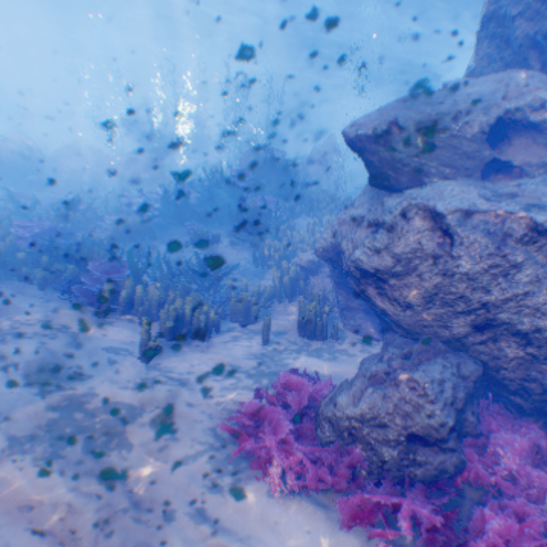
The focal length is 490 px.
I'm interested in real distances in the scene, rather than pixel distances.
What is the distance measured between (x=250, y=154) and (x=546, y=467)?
59.3 feet

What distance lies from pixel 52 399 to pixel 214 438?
2.11 meters

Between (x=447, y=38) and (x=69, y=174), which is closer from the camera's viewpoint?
(x=69, y=174)

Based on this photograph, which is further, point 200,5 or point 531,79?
point 200,5

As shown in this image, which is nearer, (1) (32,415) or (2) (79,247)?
(1) (32,415)

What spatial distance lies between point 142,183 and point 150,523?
20416mm

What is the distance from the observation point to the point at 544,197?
671 cm

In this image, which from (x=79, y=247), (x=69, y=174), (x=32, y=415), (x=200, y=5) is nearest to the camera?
(x=32, y=415)

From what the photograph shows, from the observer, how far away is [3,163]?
70.3 feet

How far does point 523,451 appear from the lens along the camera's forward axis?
5650 mm

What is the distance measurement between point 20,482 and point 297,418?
10.3 ft

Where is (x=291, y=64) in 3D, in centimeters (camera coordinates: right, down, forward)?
(236, -2334, 5655)

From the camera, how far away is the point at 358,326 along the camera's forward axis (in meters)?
9.60

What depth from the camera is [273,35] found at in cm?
4408

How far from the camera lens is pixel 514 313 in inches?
226

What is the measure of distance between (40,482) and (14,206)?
1273cm

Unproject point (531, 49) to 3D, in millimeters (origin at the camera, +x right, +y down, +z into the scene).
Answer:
(4512, -3888, 8310)

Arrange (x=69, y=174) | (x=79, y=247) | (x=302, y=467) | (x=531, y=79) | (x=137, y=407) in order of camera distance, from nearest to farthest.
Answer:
1. (x=302, y=467)
2. (x=137, y=407)
3. (x=531, y=79)
4. (x=79, y=247)
5. (x=69, y=174)

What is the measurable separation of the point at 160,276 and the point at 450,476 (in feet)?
28.2

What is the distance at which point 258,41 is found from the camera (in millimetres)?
48059

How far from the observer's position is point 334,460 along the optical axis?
18.4 feet

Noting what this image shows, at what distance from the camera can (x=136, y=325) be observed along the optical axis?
929cm

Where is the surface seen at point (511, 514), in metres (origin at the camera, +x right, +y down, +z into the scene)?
(2.51, 2.54, 4.76)
